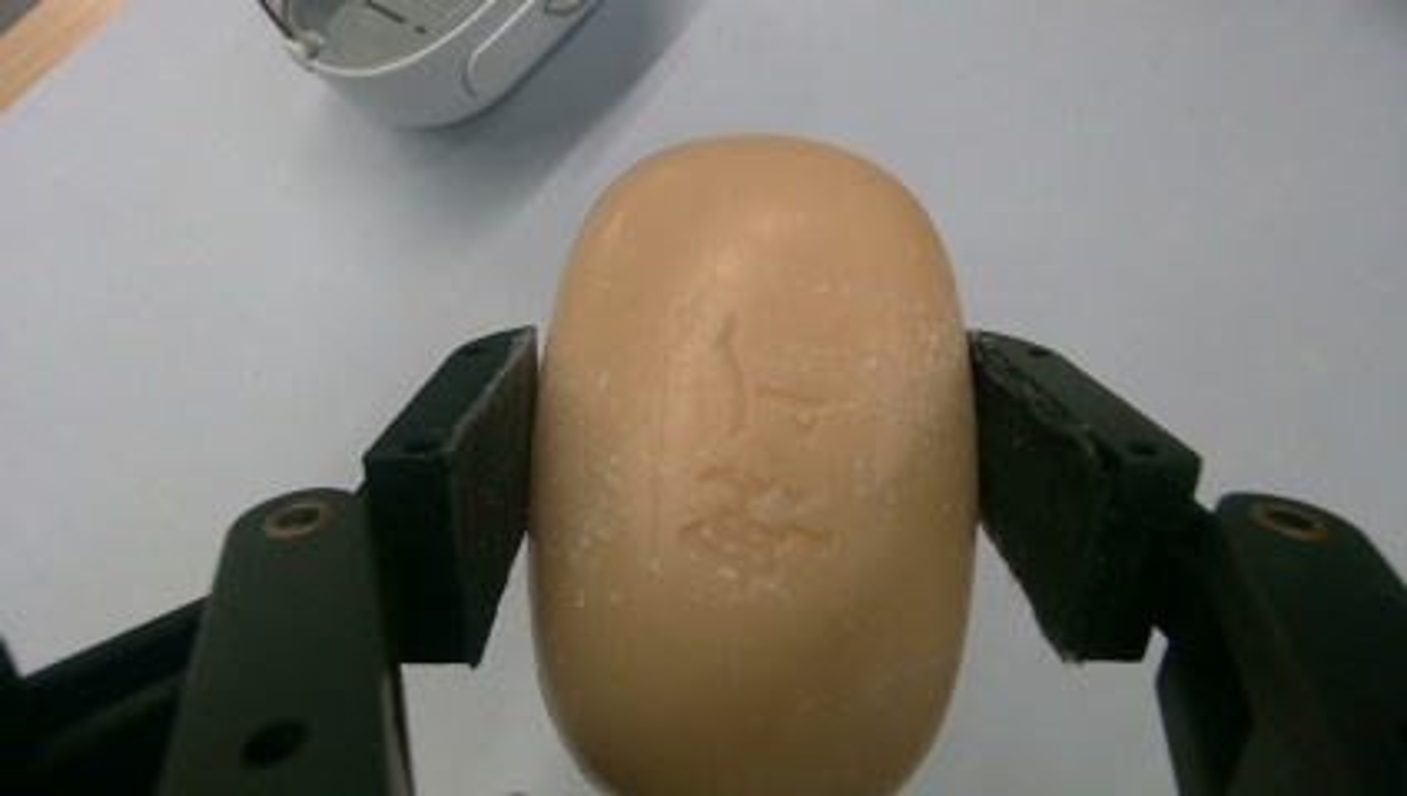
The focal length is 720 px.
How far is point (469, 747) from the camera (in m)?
0.196
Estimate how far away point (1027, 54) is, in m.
0.241
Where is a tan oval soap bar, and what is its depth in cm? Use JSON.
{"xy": [754, 446], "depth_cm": 8.3}
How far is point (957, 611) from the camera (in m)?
0.090
